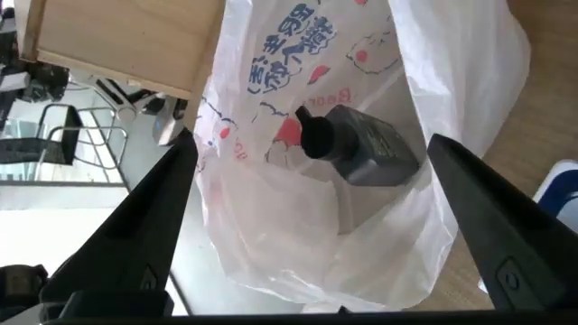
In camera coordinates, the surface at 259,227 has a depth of 33.2 cm.
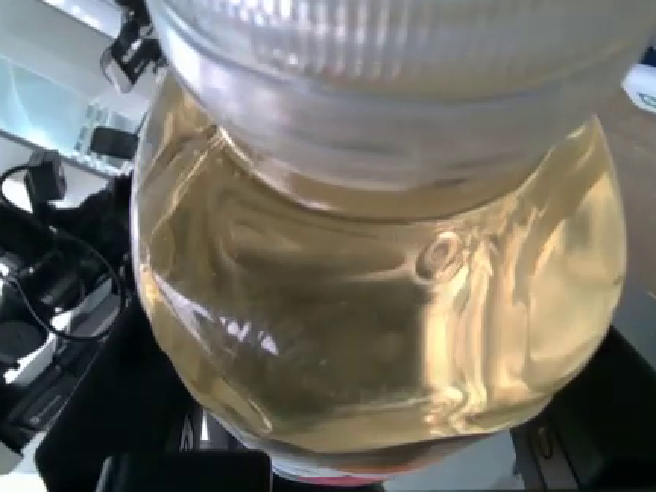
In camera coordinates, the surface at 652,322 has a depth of 38.4 cm.
